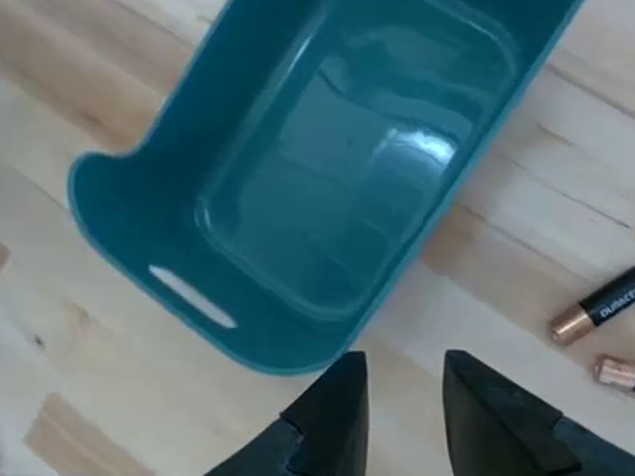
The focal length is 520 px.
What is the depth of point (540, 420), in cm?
7.5
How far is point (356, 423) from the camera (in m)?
0.08
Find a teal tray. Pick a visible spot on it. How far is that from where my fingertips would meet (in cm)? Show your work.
Where the fingertips would meet: at (401, 376), depth ≈ 10.9 cm
Teal tray: at (266, 213), depth ≈ 27.9 cm
Ahead = object depth - fingertip depth = 27.9 - 10.9 = 17.0 cm
Right of the fingertips ≈ -5.6 cm
Down from the fingertips ≈ -5.8 cm
Distance = √(ahead² + right² + down²) = √(17.0² + (-5.6)² + (-5.8)²) = 18.8 cm
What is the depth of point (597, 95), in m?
0.25
